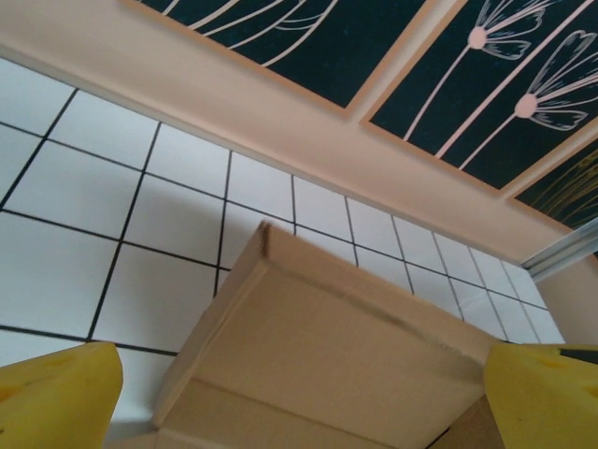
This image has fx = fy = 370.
Euclidean distance the spot at pixel x=20, y=372 to the spot at pixel x=118, y=178 (centimetres): 36.1
the spot at pixel x=251, y=233–the spot at pixel x=427, y=343 distance (centimetres): 25.5
distance camera to the spot at pixel x=20, y=372 (centimetres): 7.4
the spot at pixel x=240, y=183–the spot at pixel x=251, y=114 distance (centimetres): 10.9
